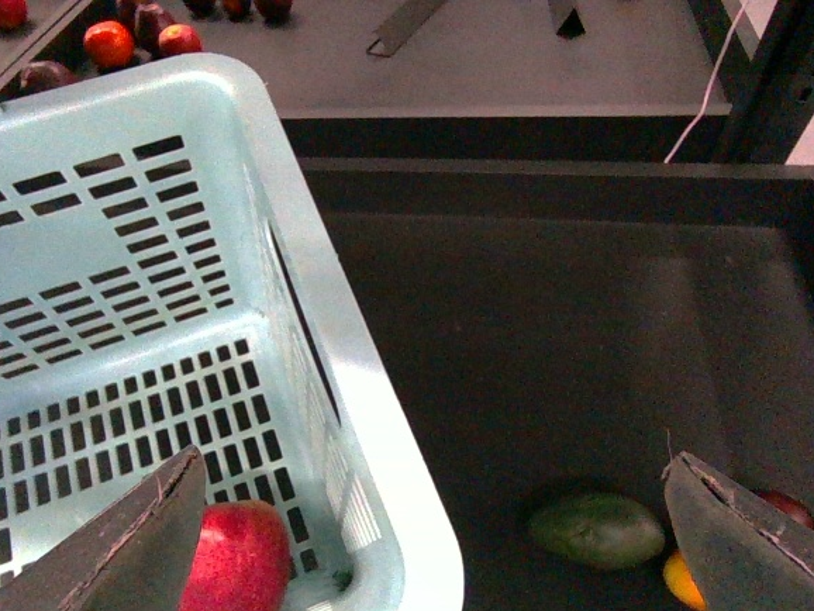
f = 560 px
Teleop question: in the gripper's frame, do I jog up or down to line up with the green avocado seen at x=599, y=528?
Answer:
down
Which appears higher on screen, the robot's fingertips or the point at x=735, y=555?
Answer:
the robot's fingertips
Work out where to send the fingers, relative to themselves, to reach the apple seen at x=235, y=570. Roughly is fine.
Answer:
left 84 mm, down 166 mm, forward 107 mm
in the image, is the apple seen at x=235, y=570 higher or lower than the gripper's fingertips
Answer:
lower
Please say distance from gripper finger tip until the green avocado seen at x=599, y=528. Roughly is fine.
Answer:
378 mm
